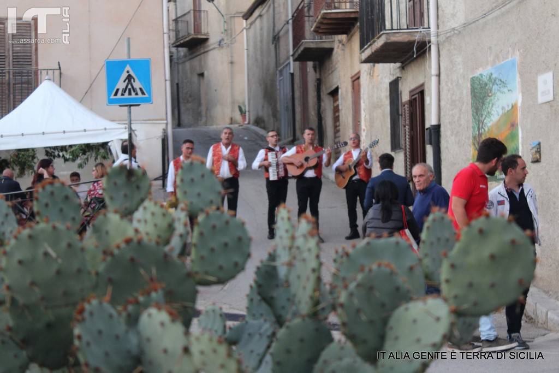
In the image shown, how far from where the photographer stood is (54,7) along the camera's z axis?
65.5 feet

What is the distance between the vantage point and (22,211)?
986 centimetres

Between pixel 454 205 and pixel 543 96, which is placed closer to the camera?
pixel 454 205

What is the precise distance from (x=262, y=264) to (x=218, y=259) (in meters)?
0.38

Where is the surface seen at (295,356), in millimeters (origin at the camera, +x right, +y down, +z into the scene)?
(63, 662, 3270)

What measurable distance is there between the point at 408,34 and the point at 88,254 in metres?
10.8

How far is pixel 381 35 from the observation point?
542 inches

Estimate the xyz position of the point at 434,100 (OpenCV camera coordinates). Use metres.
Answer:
(2.41, -1.35, 13.12)

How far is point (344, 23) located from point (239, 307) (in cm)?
1148

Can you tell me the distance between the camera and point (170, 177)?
12109 millimetres

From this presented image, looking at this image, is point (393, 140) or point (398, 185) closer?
point (398, 185)

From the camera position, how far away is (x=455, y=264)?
2947mm

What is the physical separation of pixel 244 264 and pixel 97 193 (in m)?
5.73

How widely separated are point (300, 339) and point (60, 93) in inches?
533

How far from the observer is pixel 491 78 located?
10.9 meters

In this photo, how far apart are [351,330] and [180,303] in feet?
2.38

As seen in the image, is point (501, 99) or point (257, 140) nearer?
point (501, 99)

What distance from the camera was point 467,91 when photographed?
11961 millimetres

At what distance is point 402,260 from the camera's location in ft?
10.6

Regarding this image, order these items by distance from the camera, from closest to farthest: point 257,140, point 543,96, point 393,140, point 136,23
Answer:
point 543,96, point 393,140, point 136,23, point 257,140

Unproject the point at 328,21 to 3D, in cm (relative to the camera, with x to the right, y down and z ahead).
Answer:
(110, -372, 1898)

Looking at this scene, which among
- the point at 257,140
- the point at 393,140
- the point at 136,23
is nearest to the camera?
the point at 393,140

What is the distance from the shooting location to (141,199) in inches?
164
